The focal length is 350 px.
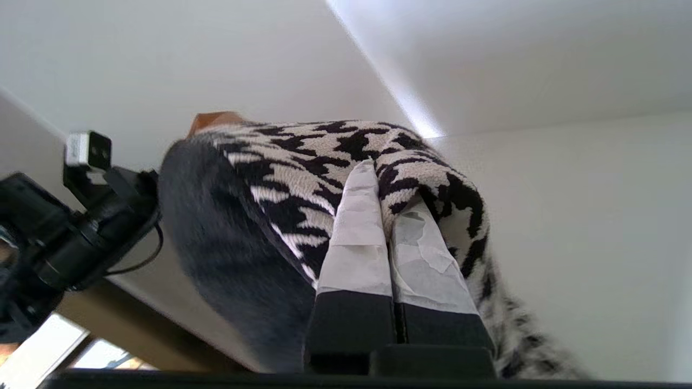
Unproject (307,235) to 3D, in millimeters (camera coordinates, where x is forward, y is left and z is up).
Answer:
(139, 16, -16)

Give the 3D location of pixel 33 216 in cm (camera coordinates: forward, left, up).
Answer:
(37.4, 34.4, -2.3)

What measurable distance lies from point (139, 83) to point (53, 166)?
0.163 m

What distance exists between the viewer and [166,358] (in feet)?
2.199

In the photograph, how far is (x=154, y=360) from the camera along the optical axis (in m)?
0.664

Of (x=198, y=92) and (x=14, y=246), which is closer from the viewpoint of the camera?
(x=14, y=246)

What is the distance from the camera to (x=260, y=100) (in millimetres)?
604

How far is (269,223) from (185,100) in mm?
481

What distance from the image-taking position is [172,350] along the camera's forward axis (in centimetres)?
67.1

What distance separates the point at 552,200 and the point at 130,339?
0.737 m

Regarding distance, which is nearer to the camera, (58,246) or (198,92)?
(58,246)

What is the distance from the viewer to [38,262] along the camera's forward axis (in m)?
0.374

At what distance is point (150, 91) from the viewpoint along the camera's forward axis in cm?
52.0

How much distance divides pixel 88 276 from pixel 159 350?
345mm

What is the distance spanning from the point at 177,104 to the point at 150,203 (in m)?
0.210

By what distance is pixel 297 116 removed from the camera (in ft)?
2.102

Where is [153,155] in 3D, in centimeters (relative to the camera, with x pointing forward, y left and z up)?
(52.8, 29.9, 6.1)

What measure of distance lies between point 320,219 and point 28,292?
41.6cm

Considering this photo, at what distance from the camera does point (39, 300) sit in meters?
0.377

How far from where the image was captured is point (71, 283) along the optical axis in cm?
38.8
